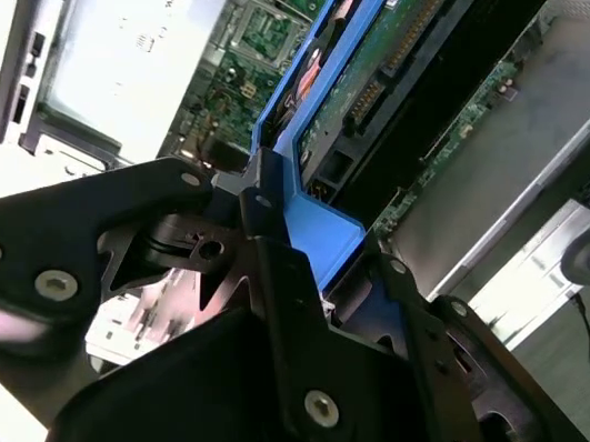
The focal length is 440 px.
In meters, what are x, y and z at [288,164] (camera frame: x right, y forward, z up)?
(-0.002, 0.146, 0.019)

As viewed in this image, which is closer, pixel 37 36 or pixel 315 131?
pixel 315 131

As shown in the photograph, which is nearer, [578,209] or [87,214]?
[87,214]

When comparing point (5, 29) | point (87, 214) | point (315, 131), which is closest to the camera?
point (87, 214)

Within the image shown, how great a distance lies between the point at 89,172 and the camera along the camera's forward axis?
28.2 centimetres

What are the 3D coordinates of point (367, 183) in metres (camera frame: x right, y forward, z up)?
(0.022, 0.134, 0.011)

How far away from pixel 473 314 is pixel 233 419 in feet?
0.268

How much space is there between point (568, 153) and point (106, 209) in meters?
0.304

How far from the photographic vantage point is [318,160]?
135 mm

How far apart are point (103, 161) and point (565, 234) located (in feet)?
1.670

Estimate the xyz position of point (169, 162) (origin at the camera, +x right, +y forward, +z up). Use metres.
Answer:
(-0.031, 0.108, 0.015)

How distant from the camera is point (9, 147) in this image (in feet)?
0.903

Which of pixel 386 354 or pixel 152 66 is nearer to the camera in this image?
pixel 386 354

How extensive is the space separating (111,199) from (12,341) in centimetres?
3.4

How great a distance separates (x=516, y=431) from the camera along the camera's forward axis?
3.80 inches

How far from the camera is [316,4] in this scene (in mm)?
381

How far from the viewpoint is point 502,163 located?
37.0cm

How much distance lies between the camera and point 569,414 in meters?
2.061

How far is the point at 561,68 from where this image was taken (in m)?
0.368

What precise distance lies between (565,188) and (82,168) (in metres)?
0.321

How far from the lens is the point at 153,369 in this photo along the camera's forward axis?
2.54 inches

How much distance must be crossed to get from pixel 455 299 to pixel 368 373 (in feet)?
0.179

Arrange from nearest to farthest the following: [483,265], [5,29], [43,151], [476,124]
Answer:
[5,29]
[43,151]
[483,265]
[476,124]
